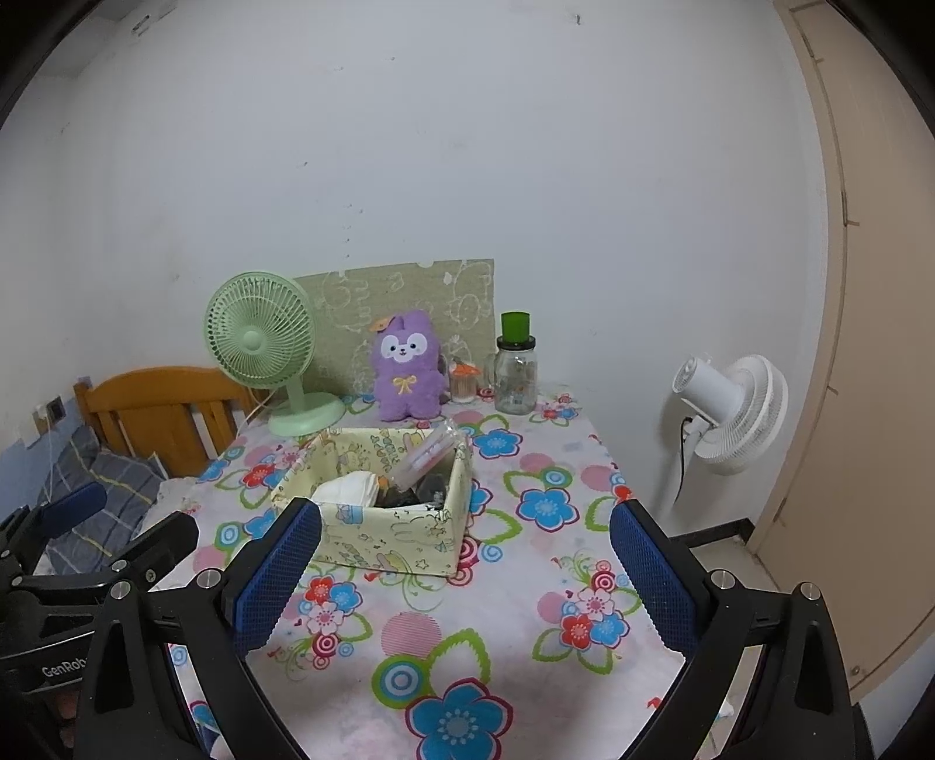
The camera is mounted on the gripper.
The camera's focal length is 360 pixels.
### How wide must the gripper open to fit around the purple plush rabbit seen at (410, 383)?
12.6 centimetres

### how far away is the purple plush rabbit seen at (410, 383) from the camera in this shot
65.9 centimetres

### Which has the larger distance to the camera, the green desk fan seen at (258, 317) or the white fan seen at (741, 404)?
the white fan

